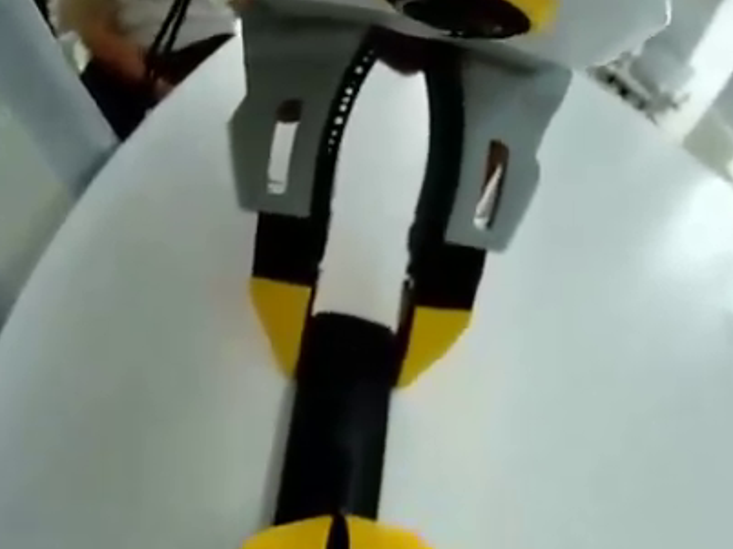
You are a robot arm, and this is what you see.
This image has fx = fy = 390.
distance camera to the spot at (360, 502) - 0.118 metres
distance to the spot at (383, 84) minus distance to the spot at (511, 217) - 0.197 metres
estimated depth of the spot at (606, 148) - 0.369 metres
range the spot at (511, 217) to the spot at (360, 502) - 0.108 metres
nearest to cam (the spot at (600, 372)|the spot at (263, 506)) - The spot at (263, 506)
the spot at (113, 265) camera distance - 0.165 metres
